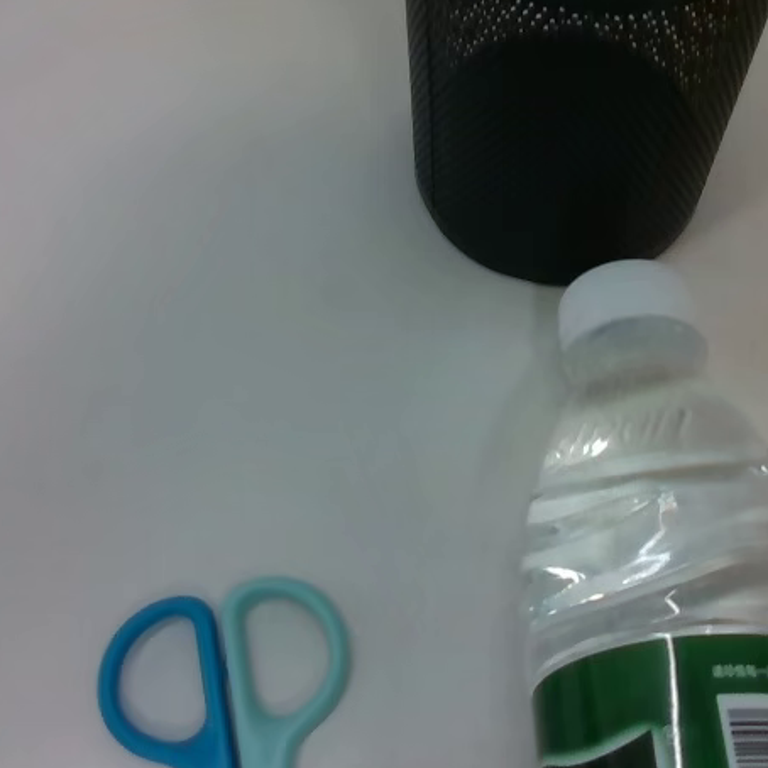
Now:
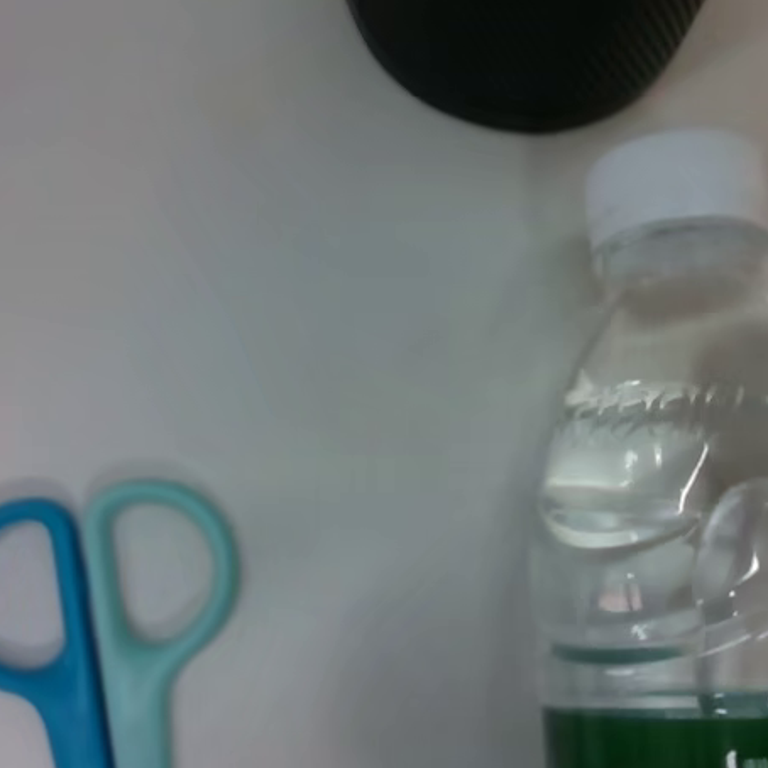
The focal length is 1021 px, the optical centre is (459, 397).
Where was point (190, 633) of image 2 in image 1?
[310, 708]
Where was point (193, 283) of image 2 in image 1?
[305, 418]
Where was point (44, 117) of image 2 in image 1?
[186, 300]
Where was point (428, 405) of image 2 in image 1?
[502, 506]
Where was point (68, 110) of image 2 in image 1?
[205, 293]
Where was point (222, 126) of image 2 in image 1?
[324, 296]
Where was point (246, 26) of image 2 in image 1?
[341, 221]
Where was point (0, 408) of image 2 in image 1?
[153, 527]
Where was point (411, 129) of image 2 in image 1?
[476, 288]
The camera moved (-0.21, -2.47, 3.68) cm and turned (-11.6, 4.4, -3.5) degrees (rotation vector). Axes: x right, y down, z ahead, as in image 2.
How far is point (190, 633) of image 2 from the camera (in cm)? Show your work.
In image 1: (310, 708)
Lens distortion: small
Corrected for the turn = (310, 708) rotated by (11.6, -4.4, 3.5) degrees = (224, 484)
Disparity in y = 484 - 633 = -149 px
Pixels from centre = 484 - 397 = 87 px
Depth = (focal length * move down - pixels from centre * move ahead) / disparity = (1021 * (-2.47) - 87 * 3.68) / (-149) = (-2521.87 - 320.16) / (-149) = -2842.03 / (-149) = 19.1 cm
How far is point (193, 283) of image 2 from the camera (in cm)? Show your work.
In image 1: (305, 418)
Lens distortion: small
Corrected for the turn = (305, 418) rotated by (11.6, -4.4, 3.5) degrees = (225, 196)
Disparity in y = 196 - 283 = -87 px
Pixels from centre = 196 - 397 = -201 px
Depth = (focal length * move down - pixels from centre * move ahead) / disparity = (1021 * (-2.47) - (-201) * 3.68) / (-87) = (-2521.87 - (-739.68)) / (-87) = -1782.19 / (-87) = 20.5 cm
